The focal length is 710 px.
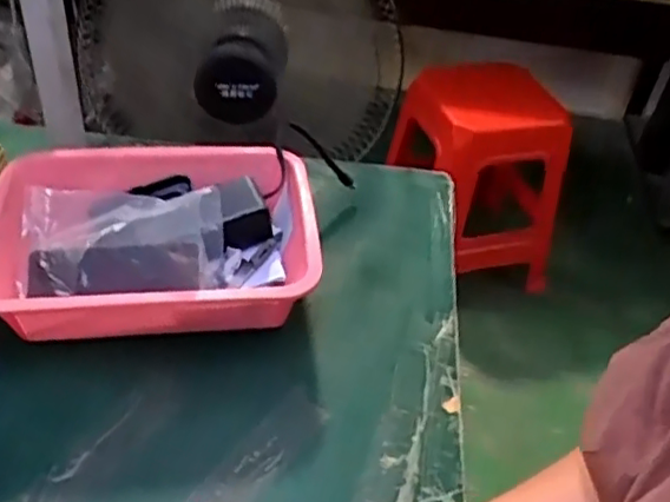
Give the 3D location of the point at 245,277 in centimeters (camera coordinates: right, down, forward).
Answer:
(-8.5, 2.5, 67.8)

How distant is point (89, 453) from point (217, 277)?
190 millimetres

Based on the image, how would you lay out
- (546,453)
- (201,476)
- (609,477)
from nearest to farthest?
(609,477) → (201,476) → (546,453)

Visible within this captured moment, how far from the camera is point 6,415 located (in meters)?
0.578

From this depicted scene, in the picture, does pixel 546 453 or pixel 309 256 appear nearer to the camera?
pixel 309 256

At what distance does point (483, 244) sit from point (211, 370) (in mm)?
1082

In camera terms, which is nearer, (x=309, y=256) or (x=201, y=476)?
(x=201, y=476)

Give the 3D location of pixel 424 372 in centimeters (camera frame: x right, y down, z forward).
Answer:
(8.1, 11.1, 64.8)

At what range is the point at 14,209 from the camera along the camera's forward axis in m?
0.648

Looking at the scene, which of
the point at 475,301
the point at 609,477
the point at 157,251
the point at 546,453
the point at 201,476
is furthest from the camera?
the point at 475,301

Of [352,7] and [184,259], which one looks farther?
[352,7]

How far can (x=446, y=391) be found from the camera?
2.087 feet

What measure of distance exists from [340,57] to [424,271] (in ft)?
1.235

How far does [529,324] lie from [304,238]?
1.145 meters

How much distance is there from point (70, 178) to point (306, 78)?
1.647 feet

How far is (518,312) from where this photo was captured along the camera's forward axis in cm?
167.5

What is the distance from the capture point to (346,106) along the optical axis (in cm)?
114.0

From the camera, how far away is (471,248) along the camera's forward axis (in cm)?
158.6

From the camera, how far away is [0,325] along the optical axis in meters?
0.614

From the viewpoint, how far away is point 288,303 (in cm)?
61.7

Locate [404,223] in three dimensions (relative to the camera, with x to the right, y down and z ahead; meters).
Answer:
(0.078, -0.031, 0.801)

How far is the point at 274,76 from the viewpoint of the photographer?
801 mm

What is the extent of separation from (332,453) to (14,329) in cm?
29.3
